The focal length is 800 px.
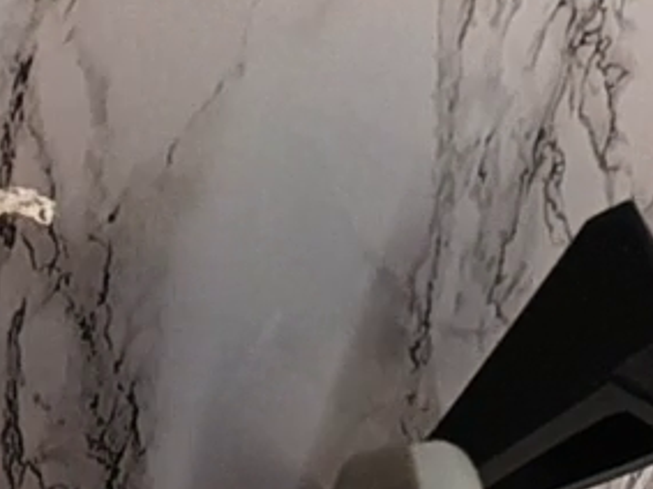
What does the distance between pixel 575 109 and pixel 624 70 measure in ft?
0.08

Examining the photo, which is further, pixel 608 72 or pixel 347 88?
pixel 608 72

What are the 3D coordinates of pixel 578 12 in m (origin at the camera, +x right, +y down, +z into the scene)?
(0.064, -0.062, 0.196)

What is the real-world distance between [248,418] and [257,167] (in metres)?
0.05

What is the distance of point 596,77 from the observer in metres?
0.21

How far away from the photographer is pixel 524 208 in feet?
0.65

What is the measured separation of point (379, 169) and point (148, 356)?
0.202ft

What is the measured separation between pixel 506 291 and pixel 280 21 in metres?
0.10

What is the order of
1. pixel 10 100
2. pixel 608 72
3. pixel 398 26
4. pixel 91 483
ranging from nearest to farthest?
1. pixel 10 100
2. pixel 91 483
3. pixel 398 26
4. pixel 608 72

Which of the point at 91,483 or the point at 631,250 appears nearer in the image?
the point at 631,250

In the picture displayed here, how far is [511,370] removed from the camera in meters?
0.11

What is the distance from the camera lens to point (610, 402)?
4.11 inches

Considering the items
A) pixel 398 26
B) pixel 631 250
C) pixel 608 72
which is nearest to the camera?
pixel 631 250

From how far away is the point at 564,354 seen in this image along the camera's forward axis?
10.3 cm

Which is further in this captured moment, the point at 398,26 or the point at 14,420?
the point at 398,26

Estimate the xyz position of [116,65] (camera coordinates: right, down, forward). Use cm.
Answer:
(-3.5, -3.0, 12.9)

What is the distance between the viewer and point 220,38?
0.14 metres

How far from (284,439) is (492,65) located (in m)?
0.10

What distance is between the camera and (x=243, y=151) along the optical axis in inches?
5.80

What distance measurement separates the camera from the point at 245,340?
0.16m

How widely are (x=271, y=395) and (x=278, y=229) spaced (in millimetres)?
35

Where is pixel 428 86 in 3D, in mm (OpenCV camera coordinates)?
(22, -35, 171)

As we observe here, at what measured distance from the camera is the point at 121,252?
0.14m
